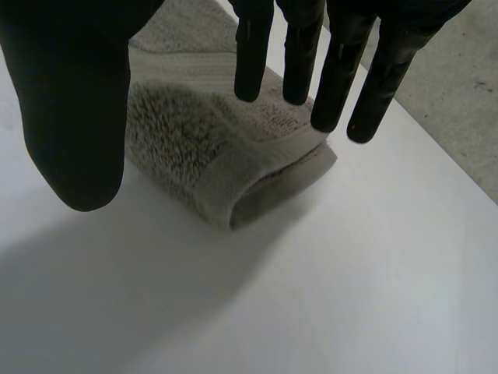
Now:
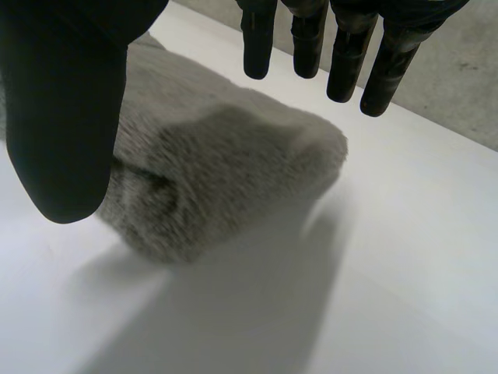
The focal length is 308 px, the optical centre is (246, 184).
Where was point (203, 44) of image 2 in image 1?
out of view
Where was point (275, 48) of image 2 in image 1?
hidden
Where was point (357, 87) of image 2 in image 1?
hidden
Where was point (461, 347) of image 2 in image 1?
out of view
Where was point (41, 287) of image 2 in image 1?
out of view
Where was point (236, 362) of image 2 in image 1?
out of view
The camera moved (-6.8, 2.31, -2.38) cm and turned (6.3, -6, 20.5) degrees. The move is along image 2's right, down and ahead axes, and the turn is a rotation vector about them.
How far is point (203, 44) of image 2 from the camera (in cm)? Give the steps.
Match in image 1: out of view, so can't triangulate
Estimated depth ~ 51.8 cm
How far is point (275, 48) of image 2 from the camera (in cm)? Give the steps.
Match in image 1: hidden, so can't triangulate
Estimated depth ~ 68.5 cm
